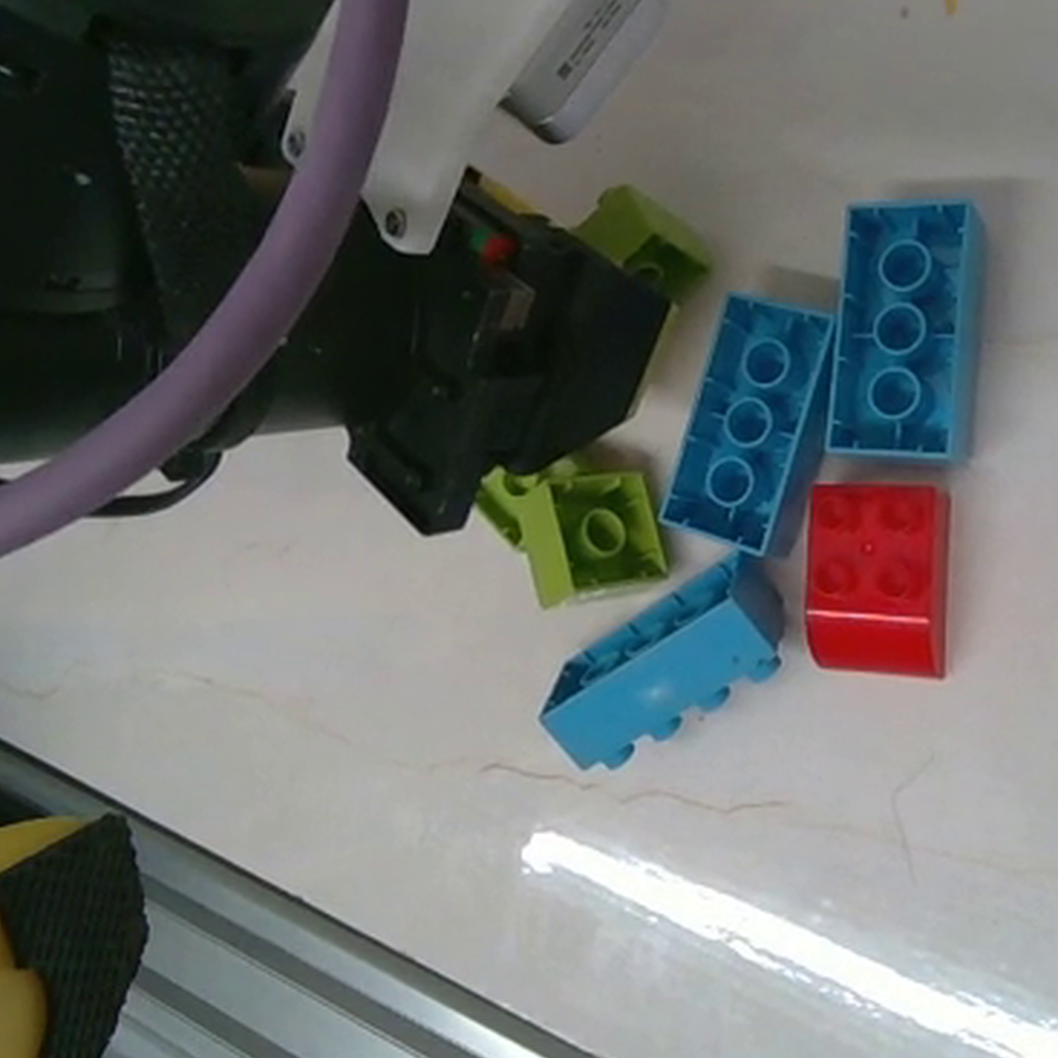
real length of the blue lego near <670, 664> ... 7 cm.
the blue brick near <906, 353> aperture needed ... 3 cm.
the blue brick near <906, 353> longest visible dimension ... 6 cm.
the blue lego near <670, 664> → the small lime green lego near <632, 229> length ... 12 cm.
